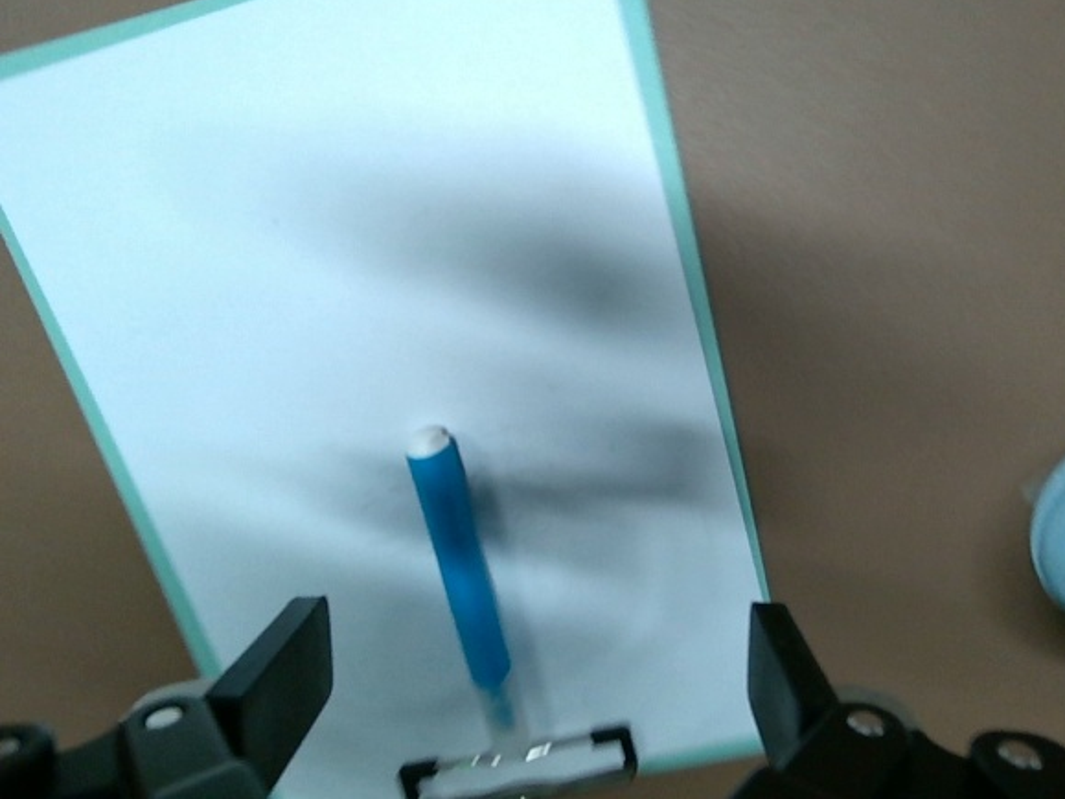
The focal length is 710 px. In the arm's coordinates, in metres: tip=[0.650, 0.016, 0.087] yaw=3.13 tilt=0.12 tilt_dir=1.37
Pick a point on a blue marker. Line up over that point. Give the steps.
Blue marker: pixel (435, 463)
Going straight down, the gripper lands at: (565, 471)
Gap right in the picture ≈ -0.043 m
Gap up in the picture ≈ 0.008 m
Picture right, in the arm's axes = (cos(yaw), sin(yaw)) = (cos(3.13), sin(3.13)) = (-1.000, 0.012)
Picture up, in the arm's axes = (-sin(yaw), cos(yaw)) = (-0.012, -1.000)
Move = gap right × picture right + gap up × picture up = -0.043 × (-1.000, 0.012) + 0.008 × (-0.012, -1.000) = (0.043, -0.009) m
Goal = tip + move = (0.650, 0.016) + (0.043, -0.009) = (0.693, 0.007) m
Length of the move = √(0.043² + (-0.009)²) = 0.044 m
Lined up already (within 0.02 m)? 0.044 ≥ 0.02, so no
